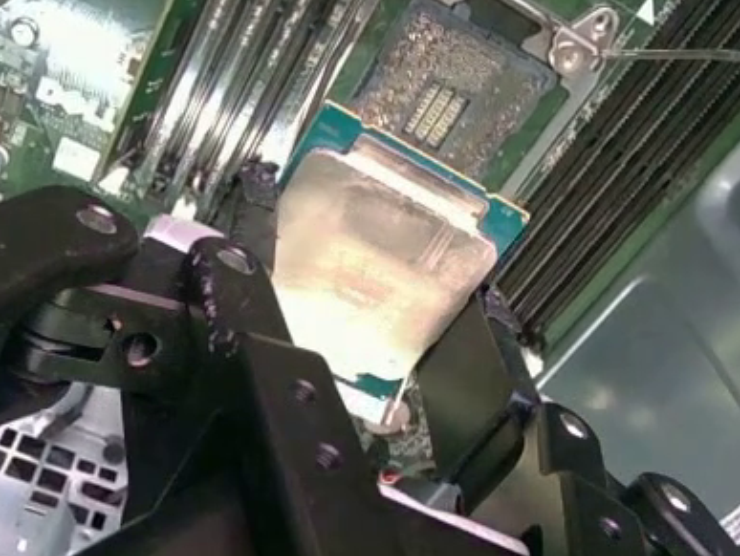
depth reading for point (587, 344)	28 centimeters
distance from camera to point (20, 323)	9 centimeters
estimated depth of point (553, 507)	10 centimeters
